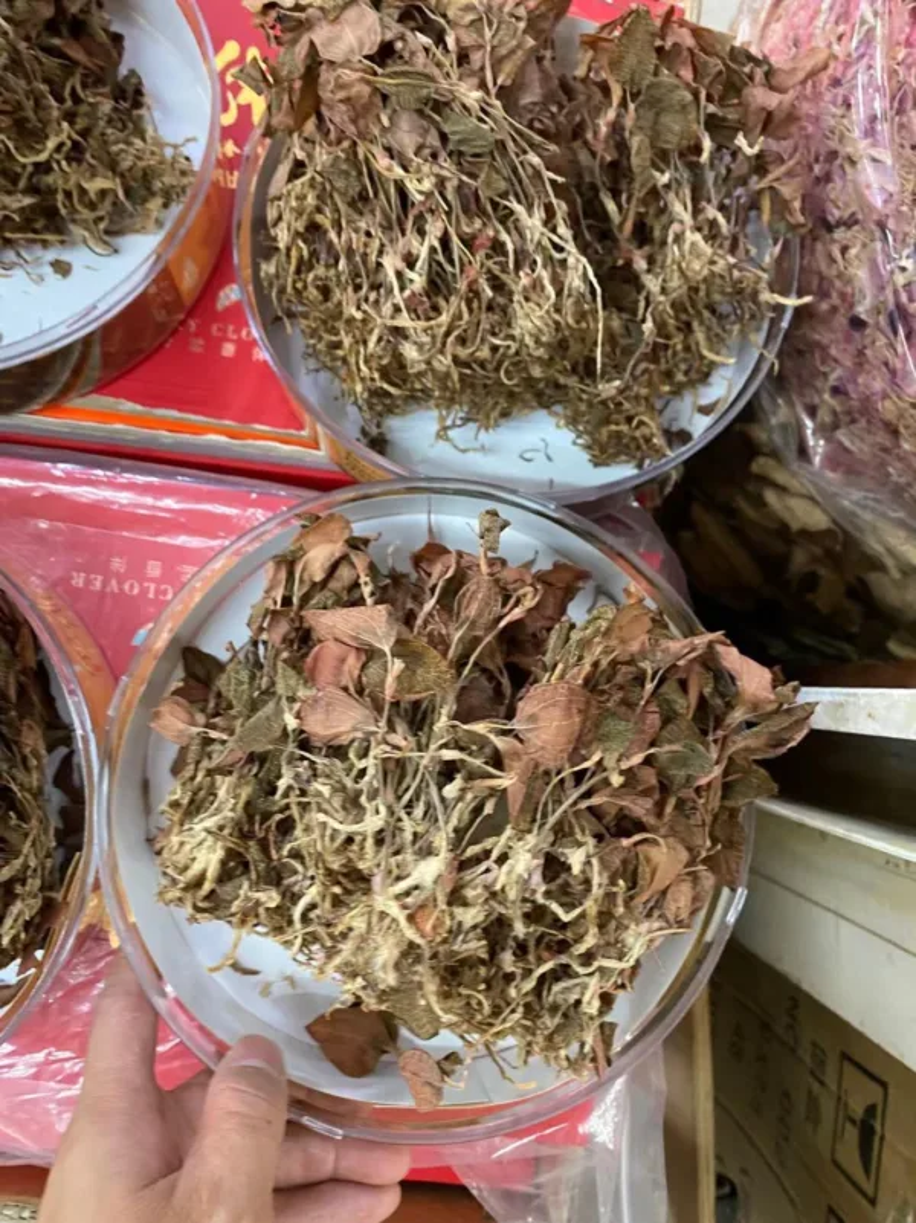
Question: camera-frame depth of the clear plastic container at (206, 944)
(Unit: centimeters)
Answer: Roughly 47.5 cm.

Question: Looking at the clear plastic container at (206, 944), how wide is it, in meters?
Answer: Roughly 0.210 m.

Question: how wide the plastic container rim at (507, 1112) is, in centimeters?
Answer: Roughly 21.3 cm.

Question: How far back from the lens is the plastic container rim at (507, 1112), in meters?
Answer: Roughly 0.472 m.

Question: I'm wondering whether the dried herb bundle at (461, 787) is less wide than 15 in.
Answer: Yes.

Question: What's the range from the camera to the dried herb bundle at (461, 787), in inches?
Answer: Roughly 15.1 in.

